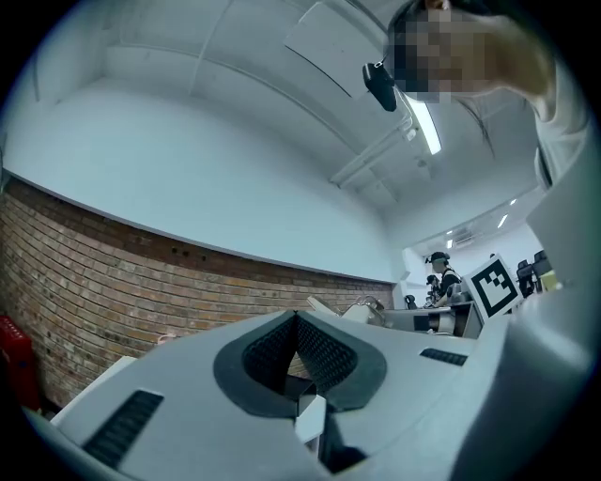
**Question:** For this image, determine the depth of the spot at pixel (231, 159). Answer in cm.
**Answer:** about 107 cm

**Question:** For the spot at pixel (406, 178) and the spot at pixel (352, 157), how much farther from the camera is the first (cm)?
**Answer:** about 46 cm

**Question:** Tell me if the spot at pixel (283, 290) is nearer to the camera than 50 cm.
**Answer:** no

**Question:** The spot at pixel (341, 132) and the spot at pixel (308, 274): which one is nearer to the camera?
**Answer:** the spot at pixel (308, 274)

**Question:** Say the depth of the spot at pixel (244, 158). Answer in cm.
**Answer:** about 117 cm

